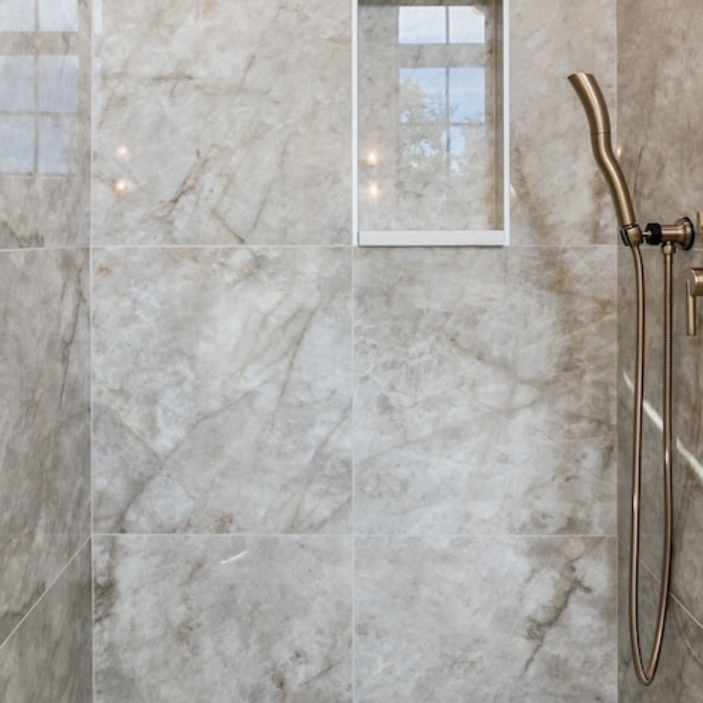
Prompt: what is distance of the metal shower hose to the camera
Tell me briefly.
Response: Roughly 5.5 feet from the viewpoint.

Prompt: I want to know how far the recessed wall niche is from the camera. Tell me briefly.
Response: I'd say 6.6 feet.

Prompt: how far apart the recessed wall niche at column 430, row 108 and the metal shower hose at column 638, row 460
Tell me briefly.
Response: I get 2.6 feet.

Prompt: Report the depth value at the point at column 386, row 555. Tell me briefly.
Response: 6.4 feet or so.

